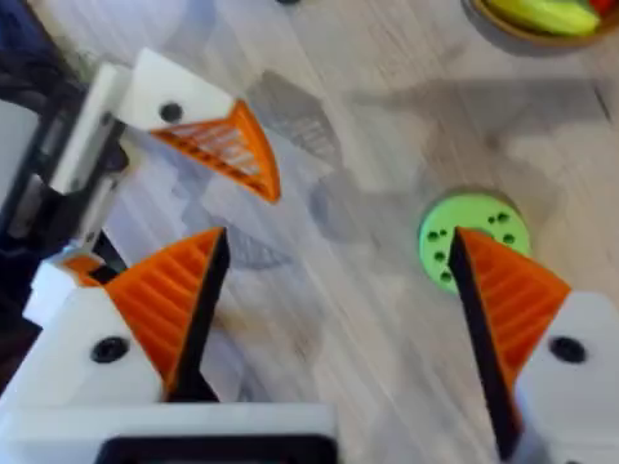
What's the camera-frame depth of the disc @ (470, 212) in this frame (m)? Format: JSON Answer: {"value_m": 0.379}
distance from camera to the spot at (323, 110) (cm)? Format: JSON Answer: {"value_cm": 40.2}
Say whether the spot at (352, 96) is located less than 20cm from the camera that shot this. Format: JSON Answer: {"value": false}
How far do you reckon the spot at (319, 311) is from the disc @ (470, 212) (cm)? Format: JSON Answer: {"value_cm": 17.2}
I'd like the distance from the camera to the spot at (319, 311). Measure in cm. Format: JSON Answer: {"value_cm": 45.7}
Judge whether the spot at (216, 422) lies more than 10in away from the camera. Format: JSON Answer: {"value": false}
